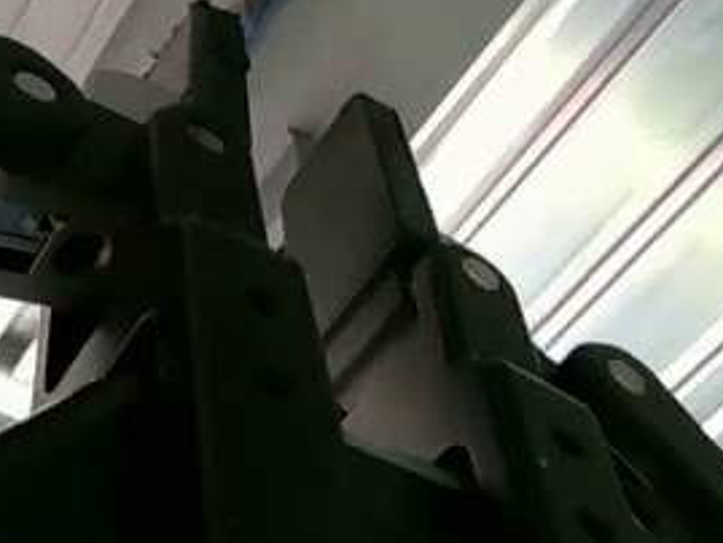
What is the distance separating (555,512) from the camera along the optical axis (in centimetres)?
9.1

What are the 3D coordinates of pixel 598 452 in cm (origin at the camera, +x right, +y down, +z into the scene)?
(2.1, 1.6, 10.3)

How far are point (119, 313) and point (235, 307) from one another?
0.02 m

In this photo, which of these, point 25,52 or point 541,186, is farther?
point 541,186

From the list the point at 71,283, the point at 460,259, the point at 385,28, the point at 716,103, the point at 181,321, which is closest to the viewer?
the point at 181,321

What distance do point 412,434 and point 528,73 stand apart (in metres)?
0.15

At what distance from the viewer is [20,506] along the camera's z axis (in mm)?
72

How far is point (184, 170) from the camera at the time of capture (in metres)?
0.11

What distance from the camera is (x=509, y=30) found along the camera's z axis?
9.43 inches

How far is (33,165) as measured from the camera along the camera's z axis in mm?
105

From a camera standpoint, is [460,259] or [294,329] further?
[460,259]

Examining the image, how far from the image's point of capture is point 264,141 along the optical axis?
0.24 meters

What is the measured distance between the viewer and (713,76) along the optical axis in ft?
0.83

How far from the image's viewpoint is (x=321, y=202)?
0.513 feet

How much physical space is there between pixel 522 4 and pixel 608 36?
2.2 cm

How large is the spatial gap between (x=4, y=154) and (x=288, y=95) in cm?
13.8

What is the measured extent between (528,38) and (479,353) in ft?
0.46

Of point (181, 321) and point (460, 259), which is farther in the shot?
point (460, 259)

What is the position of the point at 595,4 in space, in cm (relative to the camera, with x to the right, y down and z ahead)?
(5.0, -5.9, 23.8)

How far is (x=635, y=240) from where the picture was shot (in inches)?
10.93

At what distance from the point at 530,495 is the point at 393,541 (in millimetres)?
13

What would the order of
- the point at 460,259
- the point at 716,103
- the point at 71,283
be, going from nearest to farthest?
the point at 71,283 → the point at 460,259 → the point at 716,103

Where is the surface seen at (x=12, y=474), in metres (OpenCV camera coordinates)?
(-0.025, 0.014, 0.073)
